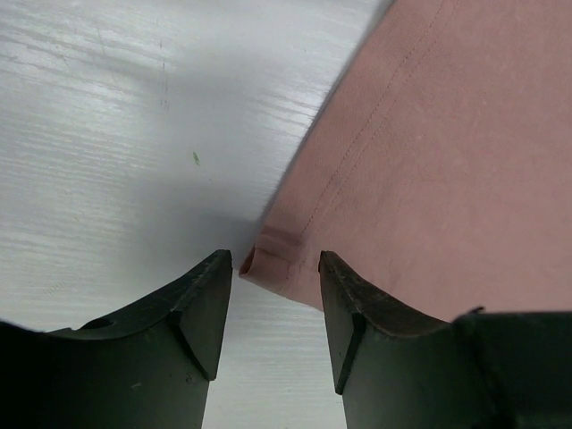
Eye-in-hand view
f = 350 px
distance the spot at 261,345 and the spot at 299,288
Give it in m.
approx. 0.037 meters
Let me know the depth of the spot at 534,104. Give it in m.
approx. 0.168 meters
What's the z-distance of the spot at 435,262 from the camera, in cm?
approx. 18.2 centimeters
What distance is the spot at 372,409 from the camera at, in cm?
approx. 7.3 centimeters
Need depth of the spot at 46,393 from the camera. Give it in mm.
approx. 43 millimeters
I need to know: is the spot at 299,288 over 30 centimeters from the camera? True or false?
false
